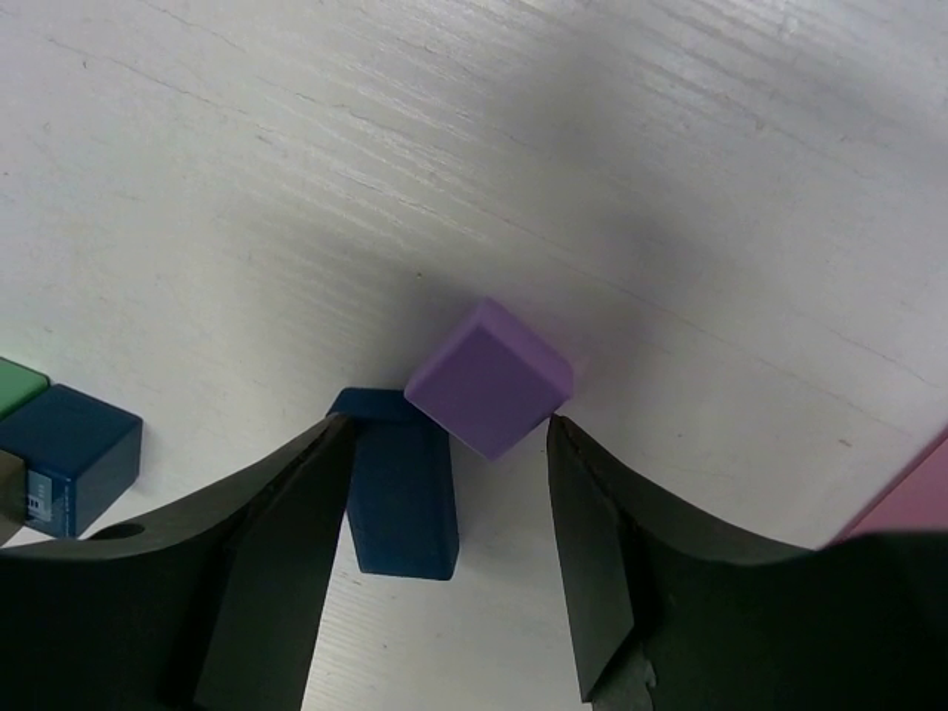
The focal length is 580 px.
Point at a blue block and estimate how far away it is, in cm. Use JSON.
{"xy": [77, 443], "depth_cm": 16.6}
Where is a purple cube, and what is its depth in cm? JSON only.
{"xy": [495, 381], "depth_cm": 13.6}
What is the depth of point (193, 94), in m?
0.129
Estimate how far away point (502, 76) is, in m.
0.117
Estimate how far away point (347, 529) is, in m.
0.190
